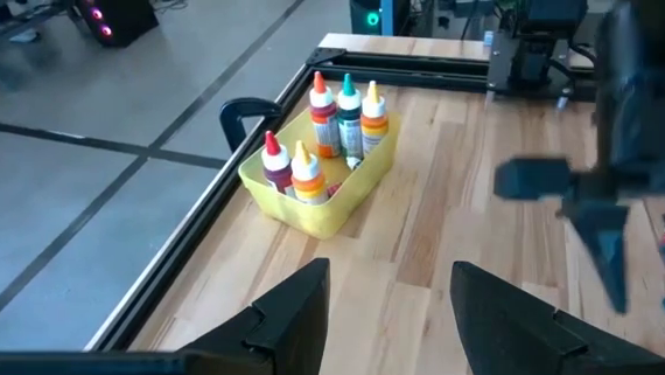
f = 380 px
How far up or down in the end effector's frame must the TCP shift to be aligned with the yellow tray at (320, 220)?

Down by 0.092m

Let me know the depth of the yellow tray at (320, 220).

Around 0.413m

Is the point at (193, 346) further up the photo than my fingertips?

No

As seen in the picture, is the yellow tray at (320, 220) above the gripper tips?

Yes

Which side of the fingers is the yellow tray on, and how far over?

Left by 0.058m

